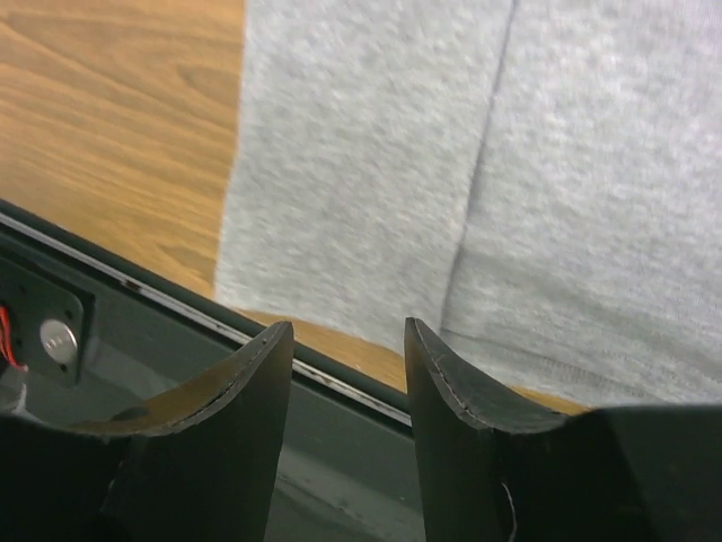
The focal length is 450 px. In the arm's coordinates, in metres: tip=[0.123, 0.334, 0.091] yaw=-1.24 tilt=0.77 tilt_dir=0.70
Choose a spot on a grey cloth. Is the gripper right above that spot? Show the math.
Grey cloth: at (565, 119)
Spot straight below the gripper: (397, 293)
Gap right in the image ≈ 0.067 m
Gap up in the image ≈ 0.073 m
Image right, in the arm's axes = (cos(yaw), sin(yaw)) = (cos(-1.24), sin(-1.24)) = (0.325, -0.946)
Image up, in the arm's axes = (-sin(yaw), cos(yaw)) = (0.946, 0.325)
Move = gap right · image right + gap up · image up = 0.067 · (0.325, -0.946) + 0.073 · (0.946, 0.325) = (0.091, -0.040) m
Goal = tip + move = (0.123, 0.334) + (0.091, -0.040) = (0.214, 0.294) m
Length of the move = √(0.091² + (-0.040)²) = 0.099 m
Lined up (within 0.02 m)? 0.099 ≥ 0.02, so no
